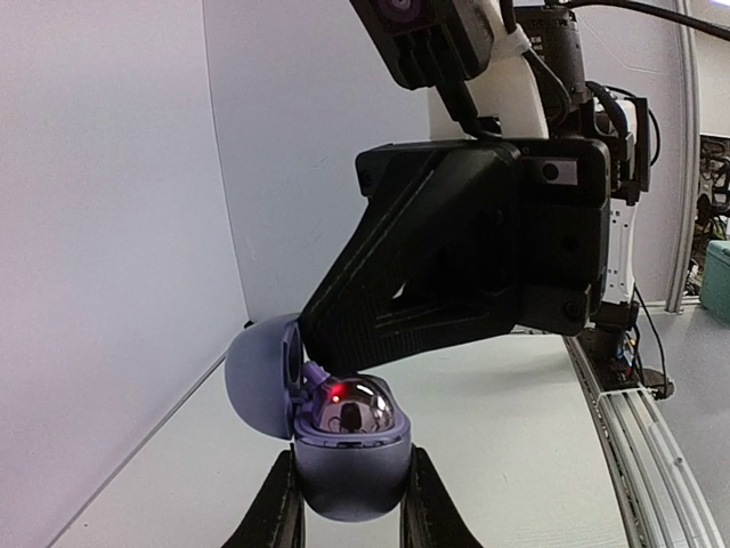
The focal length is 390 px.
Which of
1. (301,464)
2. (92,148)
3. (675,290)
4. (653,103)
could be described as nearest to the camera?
(301,464)

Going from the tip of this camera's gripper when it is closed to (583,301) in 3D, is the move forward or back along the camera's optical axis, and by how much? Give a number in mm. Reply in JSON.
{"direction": "forward", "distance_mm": 24}

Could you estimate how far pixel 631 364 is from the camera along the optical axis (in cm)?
54.2

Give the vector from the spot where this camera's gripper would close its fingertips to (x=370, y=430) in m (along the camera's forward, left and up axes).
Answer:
(-0.019, -0.003, 0.019)

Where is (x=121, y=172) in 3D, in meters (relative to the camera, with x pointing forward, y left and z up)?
(0.542, 0.381, 0.154)

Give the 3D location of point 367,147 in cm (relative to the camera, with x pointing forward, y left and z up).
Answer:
(76.1, -2.7, 24.2)

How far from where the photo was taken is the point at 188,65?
68.2 cm

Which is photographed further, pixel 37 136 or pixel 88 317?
pixel 88 317

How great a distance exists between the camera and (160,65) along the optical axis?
1.972 feet

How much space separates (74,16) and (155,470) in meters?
0.703

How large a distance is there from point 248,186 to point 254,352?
816 millimetres

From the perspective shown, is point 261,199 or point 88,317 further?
point 261,199

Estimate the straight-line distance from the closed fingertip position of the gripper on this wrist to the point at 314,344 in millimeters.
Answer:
35

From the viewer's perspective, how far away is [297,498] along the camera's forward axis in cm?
7.3

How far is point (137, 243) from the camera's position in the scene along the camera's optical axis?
1.934ft

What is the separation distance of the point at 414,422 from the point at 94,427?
0.500 meters

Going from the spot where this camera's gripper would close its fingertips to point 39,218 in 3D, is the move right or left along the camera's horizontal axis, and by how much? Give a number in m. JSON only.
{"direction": "left", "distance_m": 0.418}

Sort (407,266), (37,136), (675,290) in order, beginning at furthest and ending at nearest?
(675,290) > (37,136) > (407,266)

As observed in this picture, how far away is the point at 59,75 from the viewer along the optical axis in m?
0.392

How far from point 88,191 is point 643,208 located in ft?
3.417

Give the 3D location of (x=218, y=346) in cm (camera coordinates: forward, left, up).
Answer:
(82.7, 30.8, -17.9)

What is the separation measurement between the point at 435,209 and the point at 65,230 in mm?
547

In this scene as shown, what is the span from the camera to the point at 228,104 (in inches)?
30.87

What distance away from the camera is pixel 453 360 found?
709 millimetres

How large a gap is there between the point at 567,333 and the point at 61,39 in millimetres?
660

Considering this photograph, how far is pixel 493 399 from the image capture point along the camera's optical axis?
58.4cm
